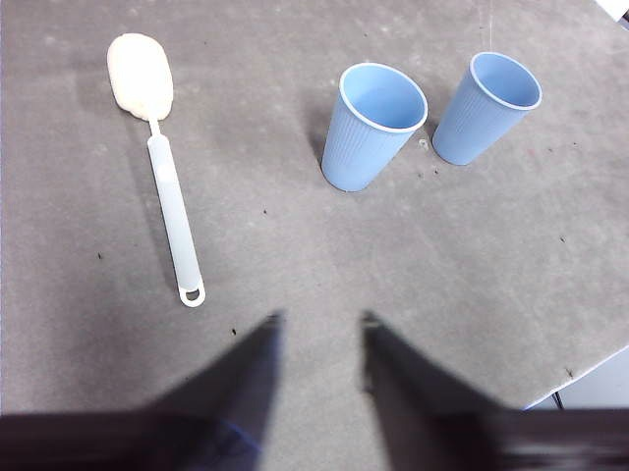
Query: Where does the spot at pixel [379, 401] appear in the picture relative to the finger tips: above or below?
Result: below
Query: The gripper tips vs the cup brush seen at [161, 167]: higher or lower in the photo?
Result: lower
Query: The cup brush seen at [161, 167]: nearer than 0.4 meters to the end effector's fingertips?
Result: yep
